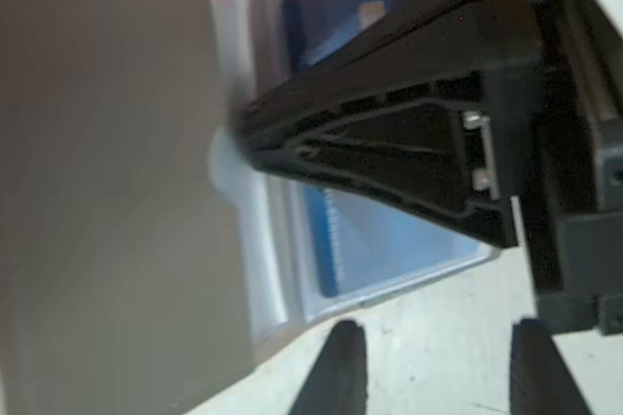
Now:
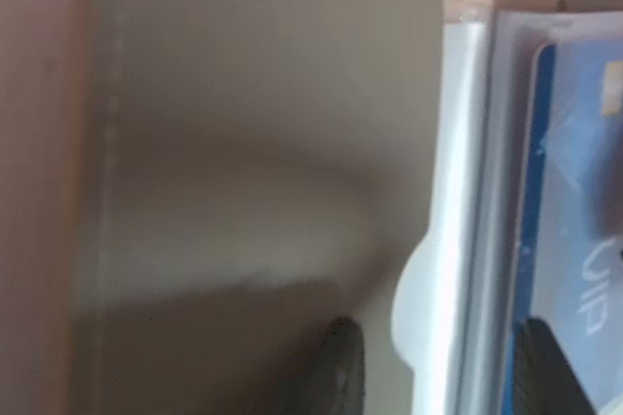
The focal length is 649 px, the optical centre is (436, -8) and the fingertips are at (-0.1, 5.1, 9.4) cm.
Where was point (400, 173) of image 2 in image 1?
[200, 83]
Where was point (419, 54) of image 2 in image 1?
[194, 11]
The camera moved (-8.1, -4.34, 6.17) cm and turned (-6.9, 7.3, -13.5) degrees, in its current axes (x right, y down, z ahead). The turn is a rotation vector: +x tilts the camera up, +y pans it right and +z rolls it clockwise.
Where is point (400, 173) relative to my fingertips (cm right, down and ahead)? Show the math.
Same point in image 1: (200, 83)
Lens distortion: small
With the camera's turn undone = (200, 83) rotated by (6.9, -7.3, 13.5) degrees = (97, -63)
Shift in x = 97 - 400 = -303 px
Pixels from centre = 97 - 436 = -339 px
Depth = (focal length × move right - pixels from centre × move ahead) / shift = (649 × (-8.1) - (-339) × 6.17) / (-303) = (-5256.9 - (-2091.63)) / (-303) = -3165.27 / (-303) = 10.4 cm
Right of the camera ≈ -0.6 cm
Down from the camera ≈ 2.7 cm
From the fingertips = (right, down, depth) - fingertips = (-0.6, 2.7, 10.4) - (-0.1, 5.1, 9.4) = (-0.5, -2.4, 1.0) cm
Would the fingertips close on that exact spot? no
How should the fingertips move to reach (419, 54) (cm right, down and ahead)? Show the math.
Same point in image 1: (194, 11)
Lens distortion: small
With the camera's turn undone = (194, 11) rotated by (6.9, -7.3, 13.5) degrees = (104, -139)
Shift in x = 104 - 419 = -315 px
Pixels from centre = 104 - 436 = -332 px
Depth = (focal length × move right - pixels from centre × move ahead) / shift = (649 × (-8.1) - (-332) × 6.17) / (-315) = (-5256.9 - (-2048.44)) / (-315) = -3208.46 / (-315) = 10.2 cm
Right of the camera = (x - centre x) × depth / focal length = (419 - 436) × 10.2 / 649 = -0.3 cm
Down from the camera = (y - centre y) × depth / focal length = (54 - (-8)) × 10.2 / 649 = 1.0 cm
From the fingertips = (right, down, depth) - fingertips = (-0.3, 1.0, 10.2) - (-0.1, 5.1, 9.4) = (-0.2, -4.1, 0.8) cm
Would the fingertips close on that exact spot? no
